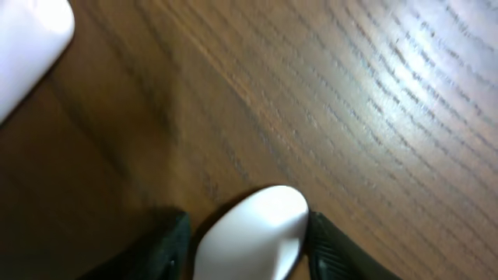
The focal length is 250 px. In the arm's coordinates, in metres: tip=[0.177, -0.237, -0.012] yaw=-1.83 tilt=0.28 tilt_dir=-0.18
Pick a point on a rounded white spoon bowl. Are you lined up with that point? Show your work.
Rounded white spoon bowl: pixel (257, 218)
Spot straight below the gripper: (246, 231)
Error right in the image ≈ 0.005 m
Error up in the image ≈ 0.006 m
Image right, in the arm's axes = (cos(yaw), sin(yaw)) = (cos(-1.83), sin(-1.83)) = (-0.256, -0.967)
Image up, in the arm's axes = (-sin(yaw), cos(yaw)) = (0.967, -0.256)
Move = error right × image right + error up × image up = 0.005 × (-0.256, -0.967) + 0.006 × (0.967, -0.256) = (0.005, -0.006) m
Target = tip + move = (0.177, -0.237) + (0.005, -0.006) = (0.182, -0.243) m
Length of the move = √(0.005² + (-0.006)²) = 0.008 m
Lined up (within 0.02 m)? 0.008 < 0.02, so yes
